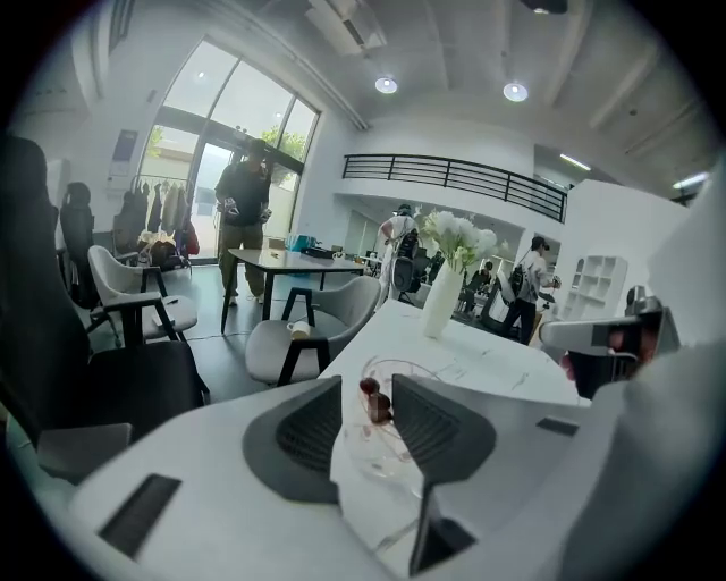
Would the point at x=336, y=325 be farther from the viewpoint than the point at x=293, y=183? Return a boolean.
false
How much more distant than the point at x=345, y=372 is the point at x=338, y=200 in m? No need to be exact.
approx. 4.9 m
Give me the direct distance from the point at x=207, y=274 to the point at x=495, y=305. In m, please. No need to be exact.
approx. 5.4 m
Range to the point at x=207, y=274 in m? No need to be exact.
approx. 2.4 m
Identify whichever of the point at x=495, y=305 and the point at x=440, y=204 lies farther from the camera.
the point at x=440, y=204
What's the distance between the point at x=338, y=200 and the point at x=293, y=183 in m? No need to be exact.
approx. 1.6 m
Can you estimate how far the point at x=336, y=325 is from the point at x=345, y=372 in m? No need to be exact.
approx. 1.6 m
